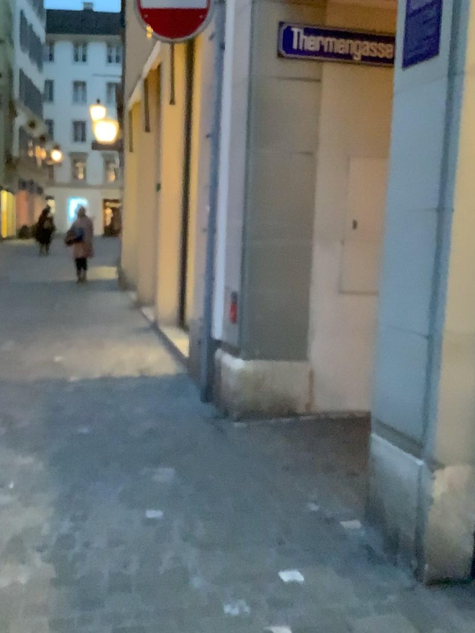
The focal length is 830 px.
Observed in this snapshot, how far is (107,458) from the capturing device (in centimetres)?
438

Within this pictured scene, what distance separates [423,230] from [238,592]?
1454 mm

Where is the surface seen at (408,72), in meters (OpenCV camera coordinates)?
(0.62, -0.89, 3.05)

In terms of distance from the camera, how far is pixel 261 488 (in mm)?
3971

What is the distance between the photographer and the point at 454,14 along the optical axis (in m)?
2.81

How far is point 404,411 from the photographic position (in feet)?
10.3

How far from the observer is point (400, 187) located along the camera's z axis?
309 cm

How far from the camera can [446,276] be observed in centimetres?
285

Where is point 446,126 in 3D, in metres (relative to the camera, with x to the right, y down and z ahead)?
(0.72, -0.65, 2.87)

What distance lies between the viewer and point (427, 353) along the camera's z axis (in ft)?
9.88

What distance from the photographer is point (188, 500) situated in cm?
377

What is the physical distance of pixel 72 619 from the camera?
260 cm

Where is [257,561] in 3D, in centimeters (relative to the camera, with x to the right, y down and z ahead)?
(8, 93, 311)
